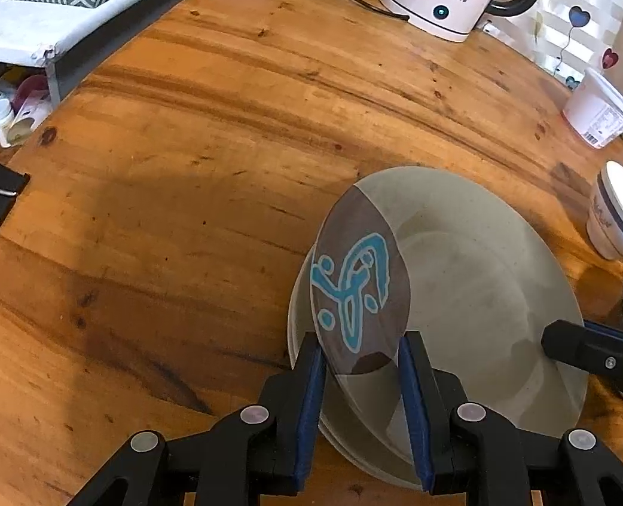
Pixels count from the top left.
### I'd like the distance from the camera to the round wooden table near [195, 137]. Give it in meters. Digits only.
0.208

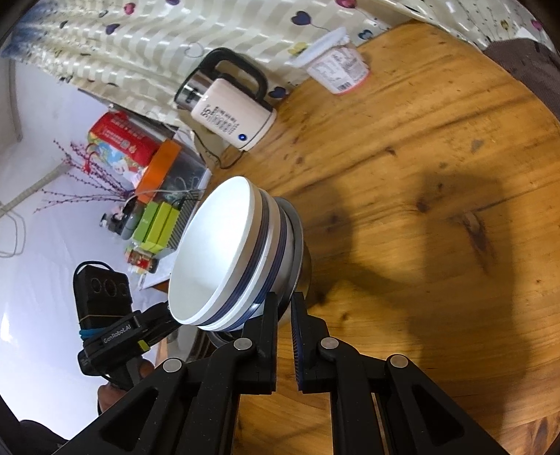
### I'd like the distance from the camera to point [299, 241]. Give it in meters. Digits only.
0.136

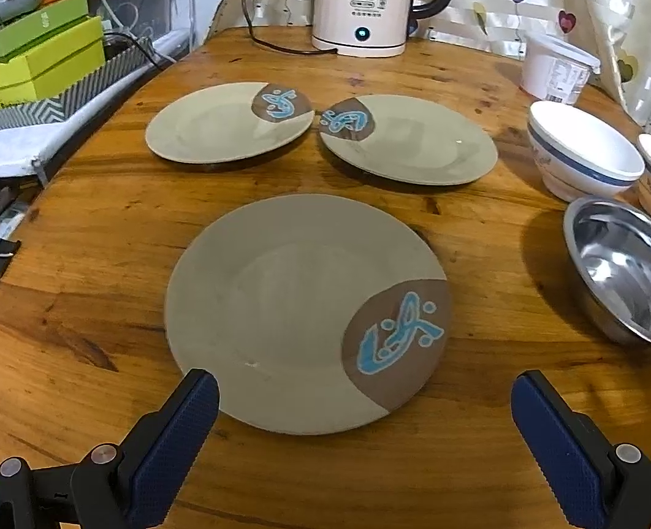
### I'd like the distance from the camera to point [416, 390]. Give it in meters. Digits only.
0.158

